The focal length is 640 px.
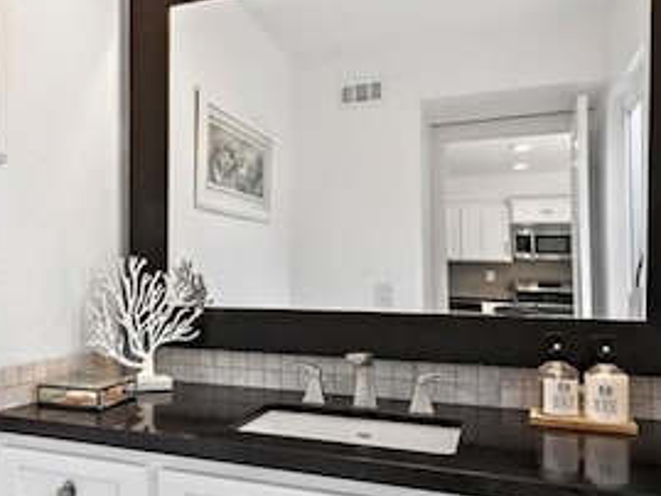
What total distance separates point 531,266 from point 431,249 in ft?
0.77

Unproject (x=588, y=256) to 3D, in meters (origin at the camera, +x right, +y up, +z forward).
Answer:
(0.57, -0.03, 1.59)

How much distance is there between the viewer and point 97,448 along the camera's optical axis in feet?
4.04

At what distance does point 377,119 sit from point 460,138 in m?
0.22

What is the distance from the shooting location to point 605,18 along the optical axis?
1613mm

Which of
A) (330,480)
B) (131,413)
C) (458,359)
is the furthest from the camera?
(458,359)

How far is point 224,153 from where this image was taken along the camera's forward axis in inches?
71.6

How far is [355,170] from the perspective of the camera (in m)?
1.74

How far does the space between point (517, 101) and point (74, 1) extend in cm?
117

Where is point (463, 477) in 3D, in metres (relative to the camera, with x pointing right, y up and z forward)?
(0.20, -0.37, 1.05)

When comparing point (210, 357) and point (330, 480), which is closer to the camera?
point (330, 480)

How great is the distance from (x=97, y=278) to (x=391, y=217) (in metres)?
0.82

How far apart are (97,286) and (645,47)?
144 cm

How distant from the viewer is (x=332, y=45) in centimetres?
175

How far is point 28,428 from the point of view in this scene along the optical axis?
1271 mm

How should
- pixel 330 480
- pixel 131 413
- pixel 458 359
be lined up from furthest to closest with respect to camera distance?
1. pixel 458 359
2. pixel 131 413
3. pixel 330 480

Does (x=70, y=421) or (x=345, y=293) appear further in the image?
(x=345, y=293)

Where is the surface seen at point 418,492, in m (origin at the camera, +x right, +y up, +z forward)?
(0.14, -0.41, 1.07)

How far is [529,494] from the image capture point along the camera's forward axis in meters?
1.02

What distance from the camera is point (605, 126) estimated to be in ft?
5.24

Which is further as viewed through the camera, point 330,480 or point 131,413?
point 131,413

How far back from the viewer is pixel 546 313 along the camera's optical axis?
1.60m

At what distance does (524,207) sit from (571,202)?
0.10m
